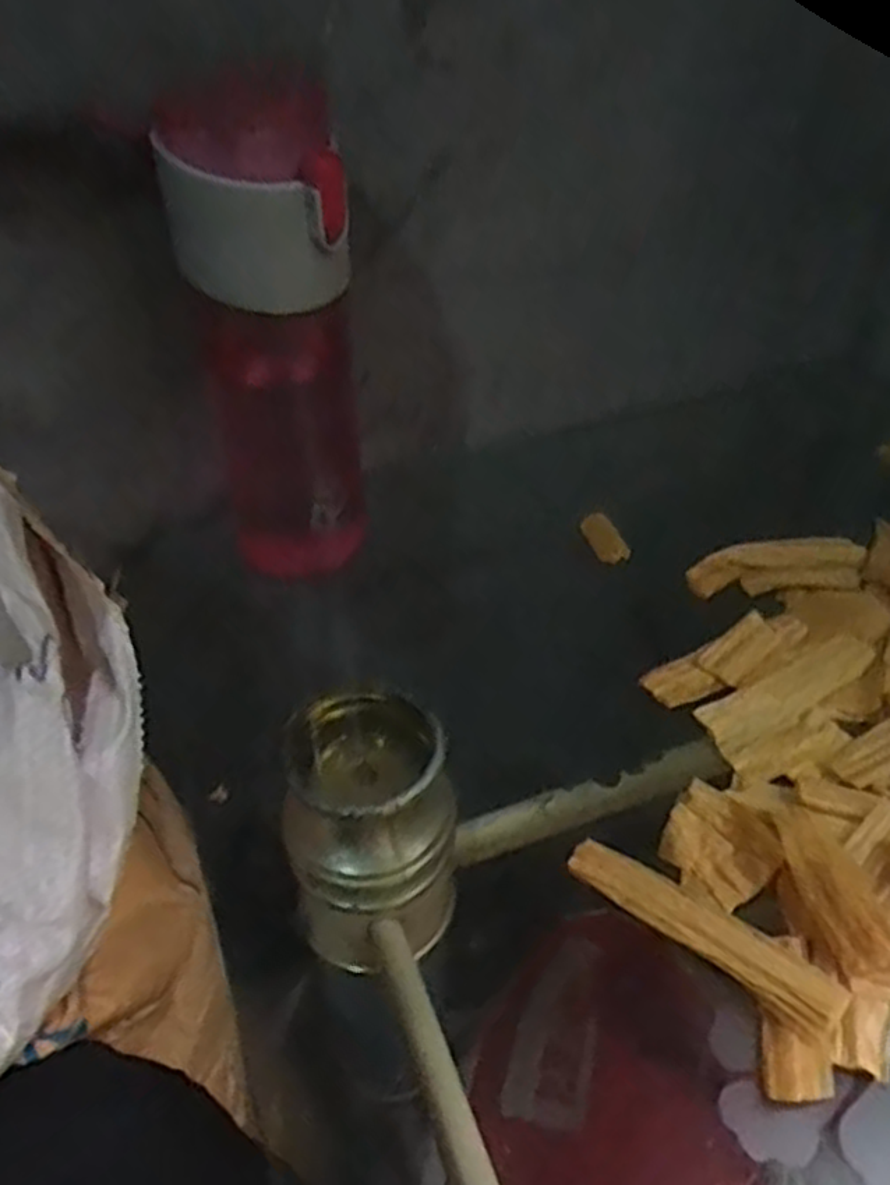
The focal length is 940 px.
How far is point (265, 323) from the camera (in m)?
0.403
